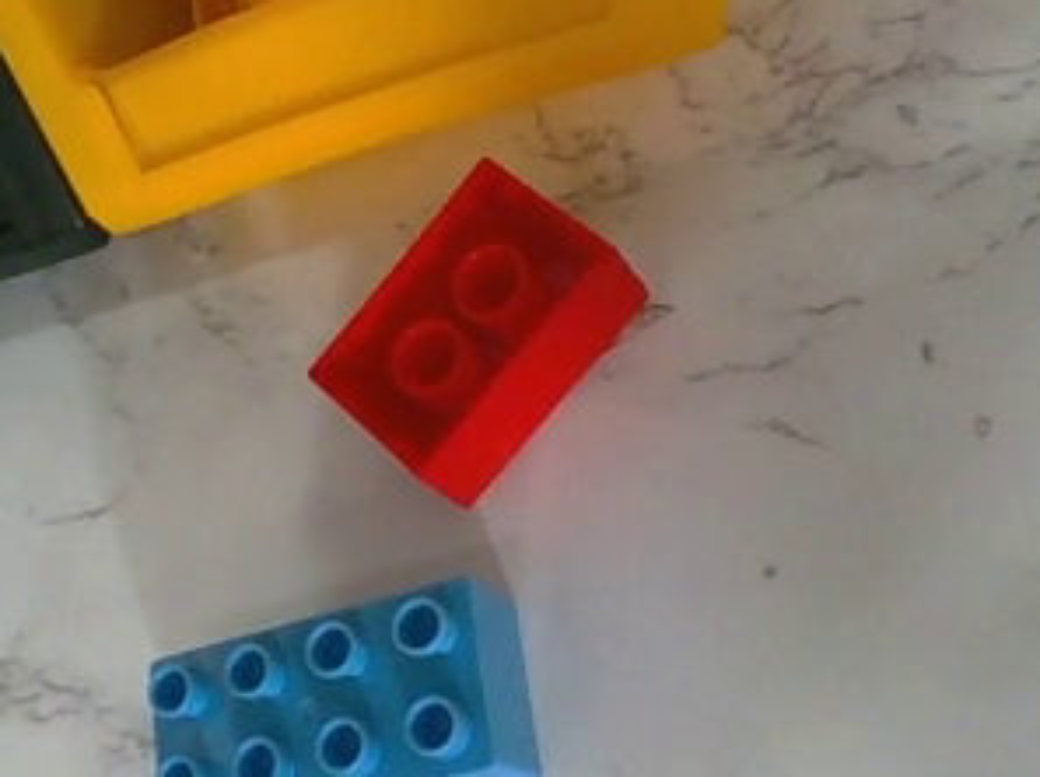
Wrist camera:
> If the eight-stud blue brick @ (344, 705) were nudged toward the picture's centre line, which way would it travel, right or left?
right
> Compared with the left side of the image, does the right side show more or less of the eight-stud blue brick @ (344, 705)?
less
